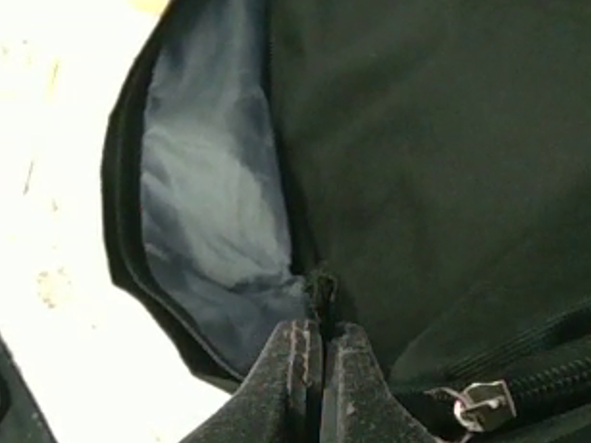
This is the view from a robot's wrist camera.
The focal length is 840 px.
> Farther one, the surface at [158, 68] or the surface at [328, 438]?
The surface at [158, 68] lies farther out.
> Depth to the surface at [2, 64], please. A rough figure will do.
Roughly 58 cm from the viewpoint.
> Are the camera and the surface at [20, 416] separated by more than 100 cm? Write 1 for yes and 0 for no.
0
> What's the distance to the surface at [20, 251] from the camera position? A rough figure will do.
Its depth is about 55 cm.
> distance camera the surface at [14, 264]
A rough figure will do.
Depth: 56 cm.
